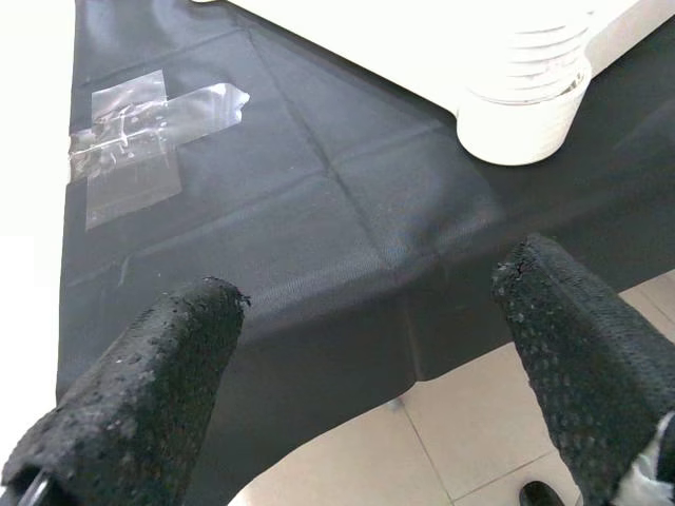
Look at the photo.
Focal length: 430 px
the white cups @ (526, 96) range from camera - 7 inches
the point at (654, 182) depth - 8 inches
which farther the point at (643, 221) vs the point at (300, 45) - the point at (300, 45)
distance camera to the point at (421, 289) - 8 inches
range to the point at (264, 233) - 8 inches
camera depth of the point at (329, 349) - 8 inches
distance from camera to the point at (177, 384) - 3 inches
